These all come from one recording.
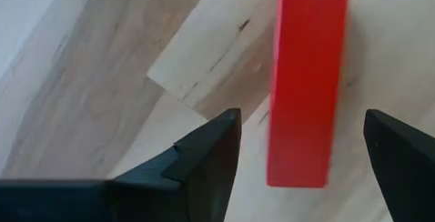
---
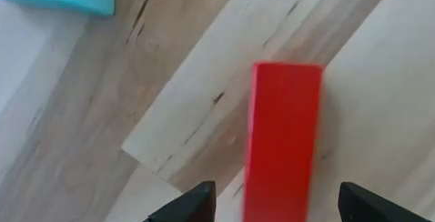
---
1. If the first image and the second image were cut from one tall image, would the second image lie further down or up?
up
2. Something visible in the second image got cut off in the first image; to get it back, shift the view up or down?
up
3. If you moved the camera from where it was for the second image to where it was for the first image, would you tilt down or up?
down
